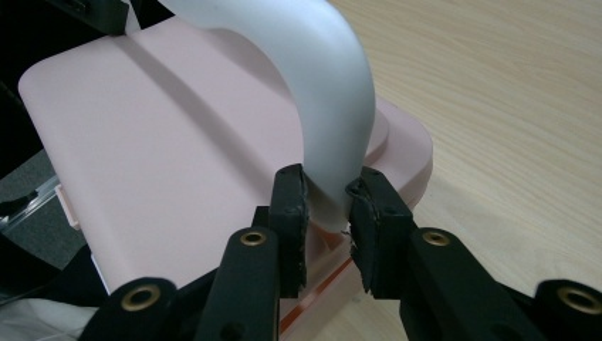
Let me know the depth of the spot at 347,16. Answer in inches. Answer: Roughly 16.9 inches.
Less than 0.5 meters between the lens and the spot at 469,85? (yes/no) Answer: Yes.
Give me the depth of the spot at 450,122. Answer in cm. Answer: Roughly 31.9 centimeters.
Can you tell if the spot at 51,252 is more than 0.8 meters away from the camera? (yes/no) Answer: Yes.
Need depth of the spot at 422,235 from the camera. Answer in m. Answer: Roughly 0.072 meters.
